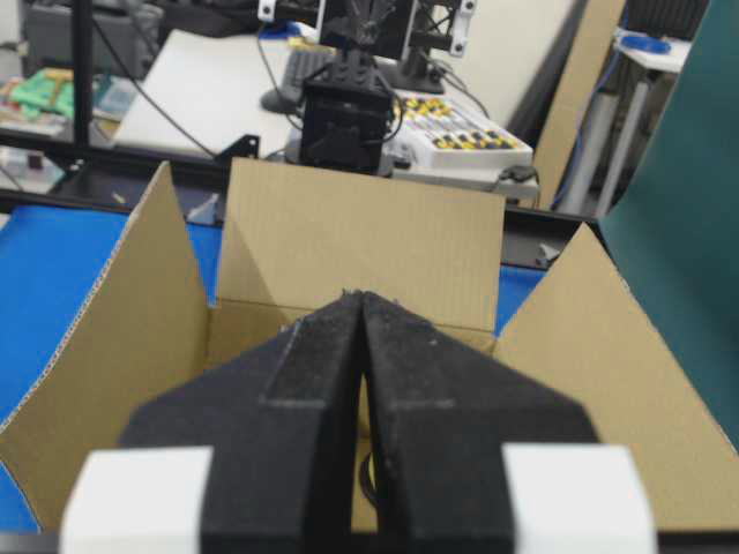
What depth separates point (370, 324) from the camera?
126 millimetres

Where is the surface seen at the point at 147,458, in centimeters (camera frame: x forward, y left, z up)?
(8.3, 2.4, -1.9)

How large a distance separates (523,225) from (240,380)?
2.296ft

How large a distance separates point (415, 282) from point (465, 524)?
36.4 cm

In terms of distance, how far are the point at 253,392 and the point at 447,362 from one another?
0.028 metres

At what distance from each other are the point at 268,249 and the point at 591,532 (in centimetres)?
36.7

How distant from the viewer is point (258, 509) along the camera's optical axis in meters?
0.078

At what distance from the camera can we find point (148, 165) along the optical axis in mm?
741

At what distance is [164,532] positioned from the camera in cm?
7.7

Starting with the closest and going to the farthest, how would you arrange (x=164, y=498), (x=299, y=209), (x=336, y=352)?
(x=164, y=498) → (x=336, y=352) → (x=299, y=209)

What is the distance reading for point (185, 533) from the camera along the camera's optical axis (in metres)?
0.077

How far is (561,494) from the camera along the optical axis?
0.259 feet

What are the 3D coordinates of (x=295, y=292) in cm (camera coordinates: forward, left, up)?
(43.9, 4.1, -0.3)

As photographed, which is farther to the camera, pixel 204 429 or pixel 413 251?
pixel 413 251

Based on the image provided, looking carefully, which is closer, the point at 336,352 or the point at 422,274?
the point at 336,352

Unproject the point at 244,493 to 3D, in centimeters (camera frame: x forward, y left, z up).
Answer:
(7.9, 1.3, -2.2)

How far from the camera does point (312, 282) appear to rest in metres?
0.438

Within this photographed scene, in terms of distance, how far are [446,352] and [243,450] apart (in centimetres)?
4.1

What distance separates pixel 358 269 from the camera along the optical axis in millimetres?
437

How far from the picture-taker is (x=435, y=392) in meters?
0.095

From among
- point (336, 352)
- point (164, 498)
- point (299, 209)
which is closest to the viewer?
point (164, 498)

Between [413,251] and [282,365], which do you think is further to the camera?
[413,251]

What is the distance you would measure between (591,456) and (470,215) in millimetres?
358
